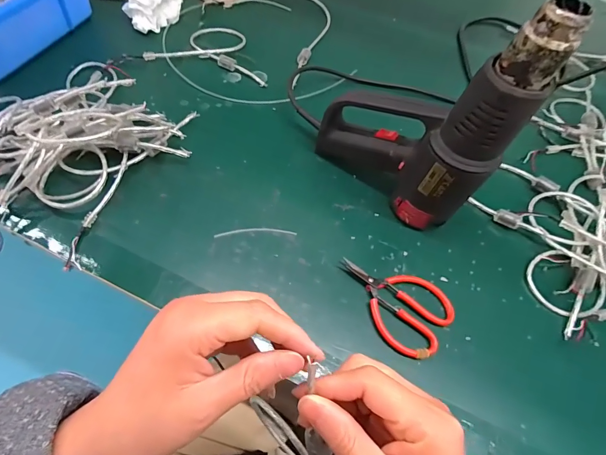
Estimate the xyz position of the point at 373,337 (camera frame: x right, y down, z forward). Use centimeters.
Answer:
(6.7, 10.8, 35.3)

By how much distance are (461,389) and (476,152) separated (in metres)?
0.217

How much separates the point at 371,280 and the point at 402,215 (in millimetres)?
94

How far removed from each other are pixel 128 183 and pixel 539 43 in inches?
15.33

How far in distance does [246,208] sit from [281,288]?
0.105 meters

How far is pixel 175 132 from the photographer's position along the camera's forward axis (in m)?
0.415

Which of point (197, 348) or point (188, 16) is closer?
point (197, 348)

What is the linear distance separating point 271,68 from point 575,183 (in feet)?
1.413

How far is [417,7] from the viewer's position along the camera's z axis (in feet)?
2.235

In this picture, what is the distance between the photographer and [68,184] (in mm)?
384

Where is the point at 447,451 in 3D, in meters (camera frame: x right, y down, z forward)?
(0.065, 0.103, 0.168)

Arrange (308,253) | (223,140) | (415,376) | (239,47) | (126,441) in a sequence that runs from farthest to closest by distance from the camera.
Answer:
(239,47)
(223,140)
(308,253)
(415,376)
(126,441)

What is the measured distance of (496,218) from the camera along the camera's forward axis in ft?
1.456

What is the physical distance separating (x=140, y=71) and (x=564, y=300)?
59.5 cm

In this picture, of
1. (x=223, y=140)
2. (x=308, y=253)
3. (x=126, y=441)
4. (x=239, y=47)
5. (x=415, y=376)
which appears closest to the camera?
(x=126, y=441)

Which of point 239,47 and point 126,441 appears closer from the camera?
point 126,441

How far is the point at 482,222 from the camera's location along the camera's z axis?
17.88 inches

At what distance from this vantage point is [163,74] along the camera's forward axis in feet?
1.631

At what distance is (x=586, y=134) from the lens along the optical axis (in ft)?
1.723

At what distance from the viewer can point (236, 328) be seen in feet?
0.554

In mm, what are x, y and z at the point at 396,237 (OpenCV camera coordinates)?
(105, 12, 420)

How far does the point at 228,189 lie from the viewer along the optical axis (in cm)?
41.7

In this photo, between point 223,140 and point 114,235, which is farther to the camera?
point 223,140
